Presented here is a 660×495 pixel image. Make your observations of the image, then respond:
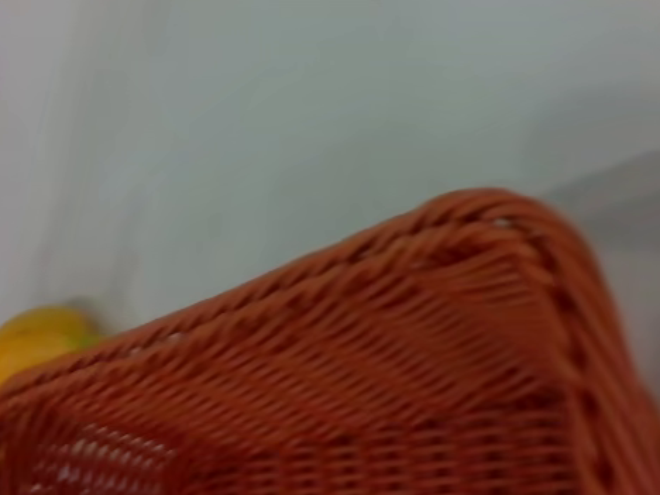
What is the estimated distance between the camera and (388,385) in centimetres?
29.9

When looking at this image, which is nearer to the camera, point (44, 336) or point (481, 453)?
point (481, 453)

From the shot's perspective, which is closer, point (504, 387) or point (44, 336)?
point (504, 387)

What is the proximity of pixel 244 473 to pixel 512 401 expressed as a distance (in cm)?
13.2

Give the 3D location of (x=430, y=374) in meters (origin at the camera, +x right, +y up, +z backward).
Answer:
(0.034, -0.043, -0.289)

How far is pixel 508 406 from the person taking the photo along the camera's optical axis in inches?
11.22

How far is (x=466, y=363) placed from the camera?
0.28 m

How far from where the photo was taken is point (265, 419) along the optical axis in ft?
1.09

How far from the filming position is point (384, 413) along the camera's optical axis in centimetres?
31.2

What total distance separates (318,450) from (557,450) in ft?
0.34

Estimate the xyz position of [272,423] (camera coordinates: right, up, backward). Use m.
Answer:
(-0.022, -0.068, -0.333)

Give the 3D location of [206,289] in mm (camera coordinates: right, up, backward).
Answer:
(-58, -20, -408)

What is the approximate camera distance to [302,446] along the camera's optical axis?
1.128 ft

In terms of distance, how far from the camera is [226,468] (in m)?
0.37

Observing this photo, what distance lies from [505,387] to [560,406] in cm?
1.9

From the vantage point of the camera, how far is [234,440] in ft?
1.15

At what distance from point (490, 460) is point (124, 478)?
16.3 cm

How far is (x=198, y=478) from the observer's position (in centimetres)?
38.5

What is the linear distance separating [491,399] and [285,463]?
10.1cm

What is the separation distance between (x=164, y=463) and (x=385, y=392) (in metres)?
0.12
